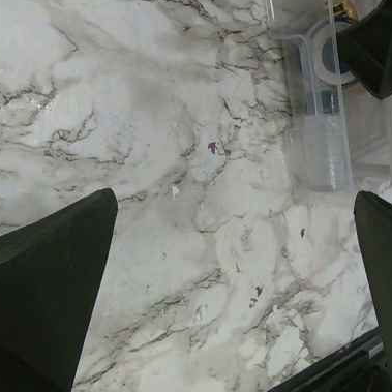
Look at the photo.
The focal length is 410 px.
### What is the depth gap between the gripper fingertips and the organizer near x=324, y=155, along the approach direction only? Tell me briefly.
That'd be 148mm.

### How far to the left or right of where the gripper is pointing is the organizer near x=324, y=155? Tell me briefly.
For the organizer near x=324, y=155: 71mm to the right.

